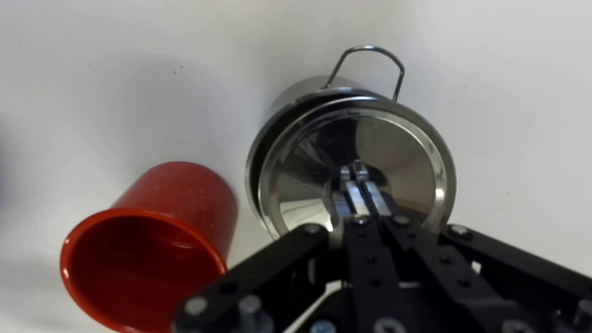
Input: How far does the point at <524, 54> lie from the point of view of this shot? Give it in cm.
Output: 21.1 cm
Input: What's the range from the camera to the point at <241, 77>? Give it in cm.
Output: 22.0 cm
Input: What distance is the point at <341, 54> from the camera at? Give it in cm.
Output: 21.3 cm
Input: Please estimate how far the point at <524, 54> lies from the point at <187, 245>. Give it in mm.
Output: 268 mm
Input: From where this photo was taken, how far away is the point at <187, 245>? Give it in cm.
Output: 26.5 cm
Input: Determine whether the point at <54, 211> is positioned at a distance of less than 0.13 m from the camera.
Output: no
